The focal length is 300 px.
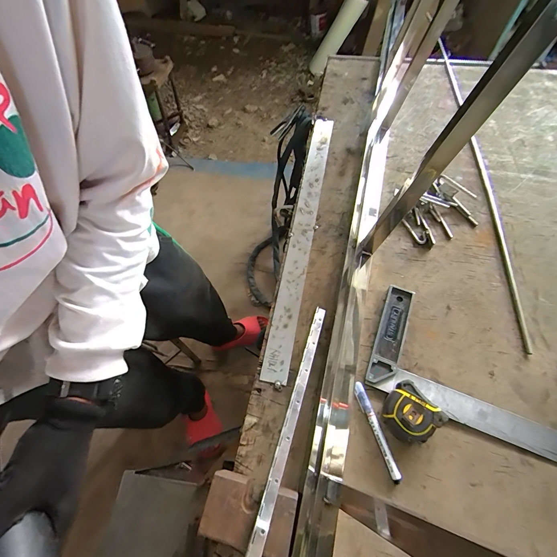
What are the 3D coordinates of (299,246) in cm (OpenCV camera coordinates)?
(4.3, -6.6, 61.3)

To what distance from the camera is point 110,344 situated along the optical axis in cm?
29.3

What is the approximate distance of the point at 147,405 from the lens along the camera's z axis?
2.016 feet

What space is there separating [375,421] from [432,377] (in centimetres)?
12.6

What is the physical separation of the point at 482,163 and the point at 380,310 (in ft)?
1.645

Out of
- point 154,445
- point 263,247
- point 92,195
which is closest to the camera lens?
point 92,195

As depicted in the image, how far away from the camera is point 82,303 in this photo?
28.9 centimetres

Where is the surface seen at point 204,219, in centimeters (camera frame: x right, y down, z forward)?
(-40.7, -32.1, 162.4)

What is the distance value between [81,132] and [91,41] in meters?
0.060

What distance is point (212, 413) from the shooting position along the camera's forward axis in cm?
114.5

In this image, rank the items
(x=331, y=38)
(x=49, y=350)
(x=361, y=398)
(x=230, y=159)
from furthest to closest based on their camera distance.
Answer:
(x=331, y=38) > (x=230, y=159) > (x=361, y=398) > (x=49, y=350)

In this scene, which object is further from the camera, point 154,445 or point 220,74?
point 220,74

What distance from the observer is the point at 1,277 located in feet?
0.716

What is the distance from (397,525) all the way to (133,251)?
0.475 m

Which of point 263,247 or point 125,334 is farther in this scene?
point 263,247

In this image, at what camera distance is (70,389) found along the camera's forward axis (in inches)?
11.18

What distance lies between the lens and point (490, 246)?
61.2 cm

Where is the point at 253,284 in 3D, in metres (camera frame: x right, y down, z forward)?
(-0.118, 0.028, 1.417)

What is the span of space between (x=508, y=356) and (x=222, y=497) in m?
0.496

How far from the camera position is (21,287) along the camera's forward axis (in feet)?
0.794

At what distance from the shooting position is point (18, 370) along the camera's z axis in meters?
0.353

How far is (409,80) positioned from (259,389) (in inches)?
34.69

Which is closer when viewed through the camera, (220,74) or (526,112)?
(526,112)
